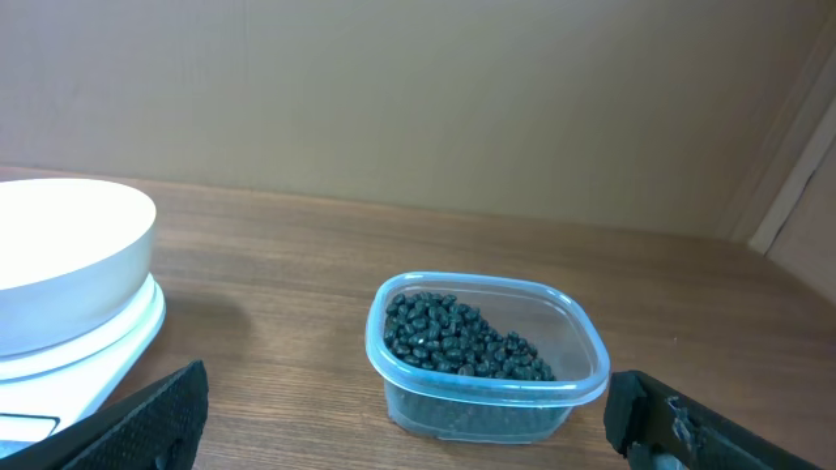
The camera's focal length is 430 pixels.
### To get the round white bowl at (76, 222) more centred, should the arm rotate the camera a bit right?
No.

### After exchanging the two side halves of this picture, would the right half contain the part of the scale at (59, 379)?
Yes.

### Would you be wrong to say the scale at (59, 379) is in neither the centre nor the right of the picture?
No.

